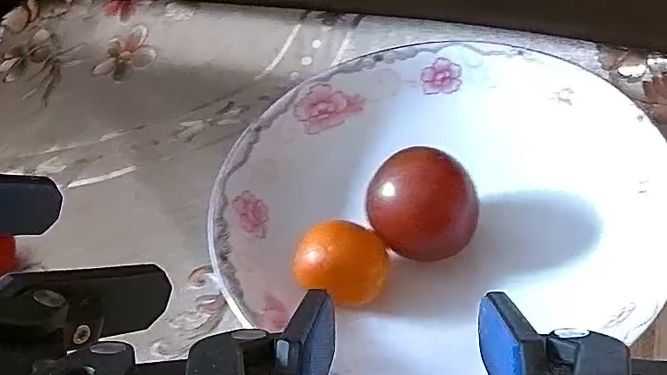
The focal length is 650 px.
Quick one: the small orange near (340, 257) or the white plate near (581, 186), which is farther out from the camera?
white plate
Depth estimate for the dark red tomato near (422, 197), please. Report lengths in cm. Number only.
23.1
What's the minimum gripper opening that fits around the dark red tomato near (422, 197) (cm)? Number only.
3.9
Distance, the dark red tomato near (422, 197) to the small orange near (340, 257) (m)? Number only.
0.036
